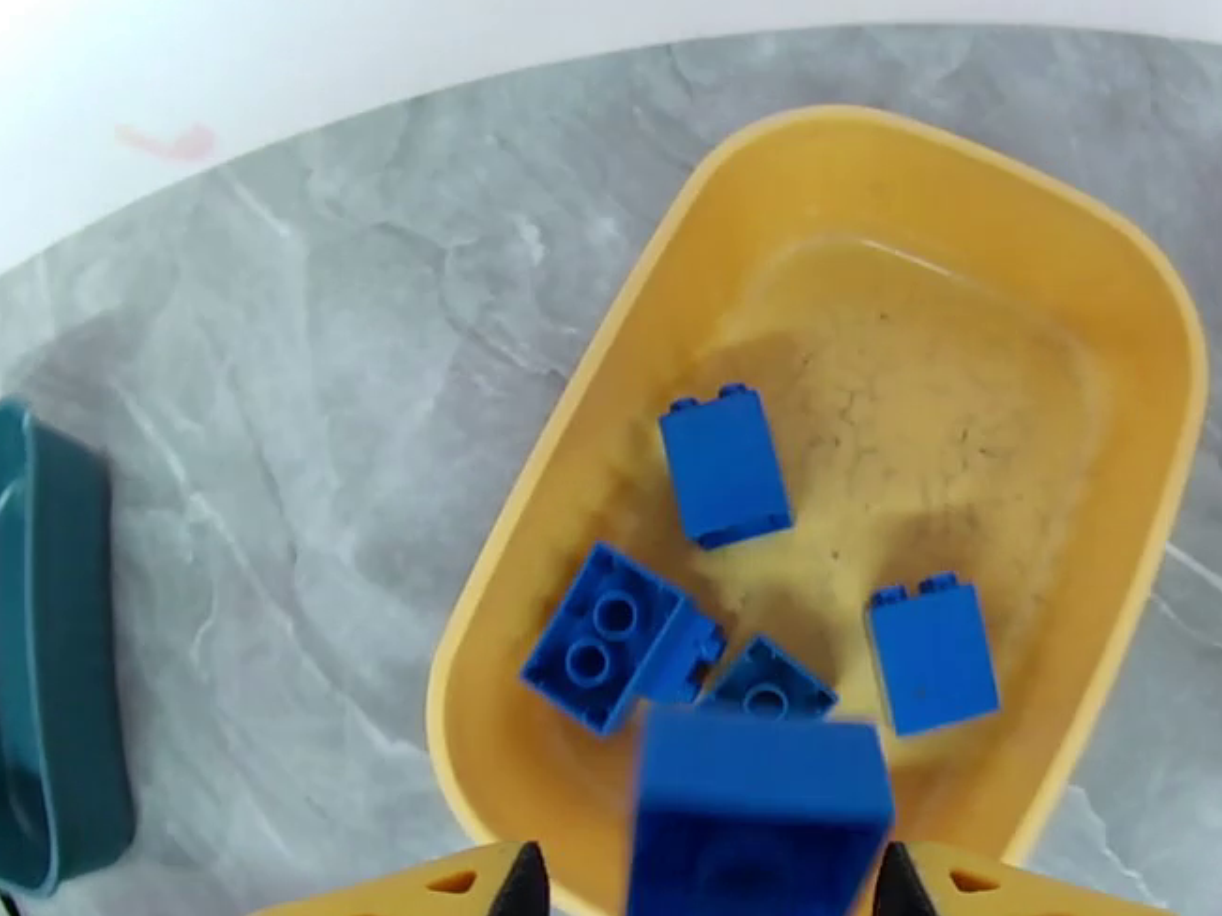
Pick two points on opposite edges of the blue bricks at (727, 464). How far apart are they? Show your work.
Actual size: about 3.2 cm
Endpoints: (671, 479), (774, 453)
Size in pixels = sqrt((774 - 671)^2 + (479 - 453)^2) = 106 px
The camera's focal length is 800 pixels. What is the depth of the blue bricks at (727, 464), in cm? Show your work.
Depth = focal length * actual size / size in pixels = 800 * 3.2 / 106 = 24.2 cm
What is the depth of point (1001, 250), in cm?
24.3
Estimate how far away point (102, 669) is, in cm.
28.4
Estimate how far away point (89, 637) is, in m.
0.277
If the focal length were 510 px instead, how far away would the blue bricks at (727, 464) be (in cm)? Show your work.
Depth = focal length * actual size / size in pixels = 510 * 3.2 / 106 = 15.4 cm
